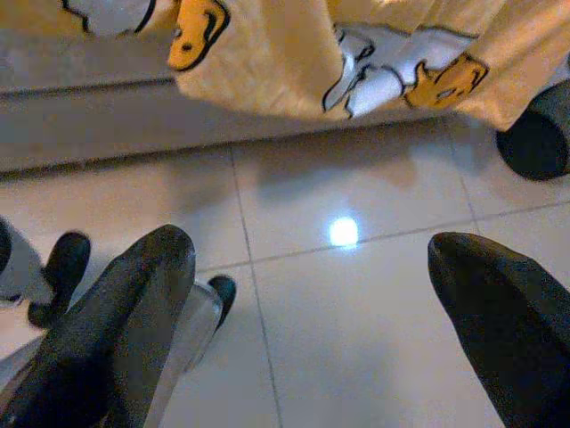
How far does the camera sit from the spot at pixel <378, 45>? It's roughly 50.6cm from the lens.
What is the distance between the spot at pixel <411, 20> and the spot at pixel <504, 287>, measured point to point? I get 48.9cm.
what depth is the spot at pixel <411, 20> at Roughly 46.5cm.
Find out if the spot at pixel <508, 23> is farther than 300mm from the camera yes
